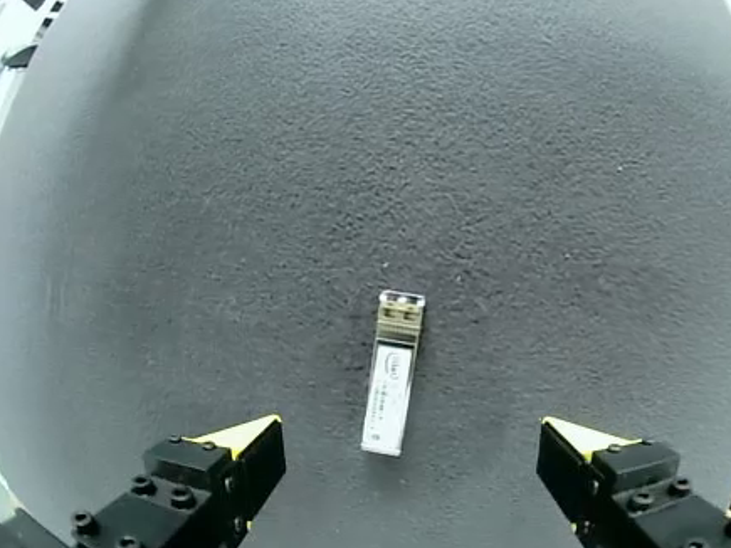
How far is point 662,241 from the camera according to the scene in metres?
0.100

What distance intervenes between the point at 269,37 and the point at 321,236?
0.103 metres

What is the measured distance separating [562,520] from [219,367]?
150 millimetres

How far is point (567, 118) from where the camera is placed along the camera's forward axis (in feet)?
0.361

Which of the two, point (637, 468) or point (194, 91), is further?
point (194, 91)

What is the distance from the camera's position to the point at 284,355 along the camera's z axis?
123 mm

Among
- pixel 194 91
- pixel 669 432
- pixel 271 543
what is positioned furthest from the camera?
pixel 194 91

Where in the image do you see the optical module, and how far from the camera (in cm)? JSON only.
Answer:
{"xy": [390, 395], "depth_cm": 10.9}

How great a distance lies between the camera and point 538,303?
0.108 meters

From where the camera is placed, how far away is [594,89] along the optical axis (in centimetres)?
10.8

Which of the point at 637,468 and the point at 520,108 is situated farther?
the point at 520,108

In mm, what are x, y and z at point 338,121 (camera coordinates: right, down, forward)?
(-11, -58, 126)

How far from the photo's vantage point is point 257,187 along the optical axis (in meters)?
0.129

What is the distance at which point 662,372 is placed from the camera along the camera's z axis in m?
0.096

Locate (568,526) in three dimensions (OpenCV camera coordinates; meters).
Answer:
(0.079, 0.102, 0.098)

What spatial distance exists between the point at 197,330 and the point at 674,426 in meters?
0.200

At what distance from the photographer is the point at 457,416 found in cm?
11.0

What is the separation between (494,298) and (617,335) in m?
0.050
